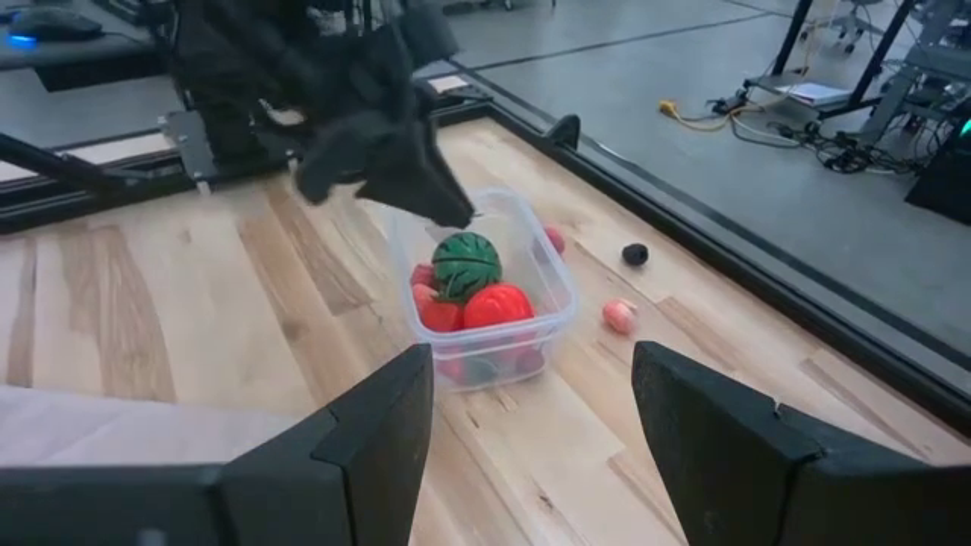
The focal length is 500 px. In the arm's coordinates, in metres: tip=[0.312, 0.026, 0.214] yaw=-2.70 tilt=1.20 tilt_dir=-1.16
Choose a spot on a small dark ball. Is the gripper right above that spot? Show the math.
Small dark ball: at (634, 251)
Spot straight below the gripper: below the image
Error right in the image ~ 0.156 m
Error up in the image ~ 0.326 m
Image right, in the arm's axes = (cos(yaw), sin(yaw)) = (cos(-2.70), sin(-2.70)) = (-0.904, -0.427)
Image up, in the arm's axes = (-sin(yaw), cos(yaw)) = (0.427, -0.904)
Move = error right * image right + error up * image up = 0.156 * (-0.904, -0.427) + 0.326 * (0.427, -0.904) = (-0.002, -0.361) m
New position = tip + move = (0.312, 0.026) + (-0.002, -0.361) = (0.310, -0.335) m
Distance to move = sqrt((-0.002)**2 + (-0.361)**2) = 0.361 m
Lined up (within 0.02 m)? 0.361 >= 0.02, so no
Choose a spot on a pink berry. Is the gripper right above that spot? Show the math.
Pink berry: at (618, 310)
Spot straight below the gripper: below the image
Error right in the image ~ 0.117 m
Error up in the image ~ 0.231 m
Image right, in the arm's axes = (cos(yaw), sin(yaw)) = (cos(-2.70), sin(-2.70)) = (-0.904, -0.427)
Image up, in the arm's axes = (-sin(yaw), cos(yaw)) = (0.427, -0.904)
Move = error right * image right + error up * image up = 0.117 * (-0.904, -0.427) + 0.231 * (0.427, -0.904) = (-0.007, -0.259) m
New position = tip + move = (0.312, 0.026) + (-0.007, -0.259) = (0.305, -0.233) m
Distance to move = sqrt((-0.007)**2 + (-0.259)**2) = 0.259 m
Lined up (within 0.02 m)? 0.259 >= 0.02, so no
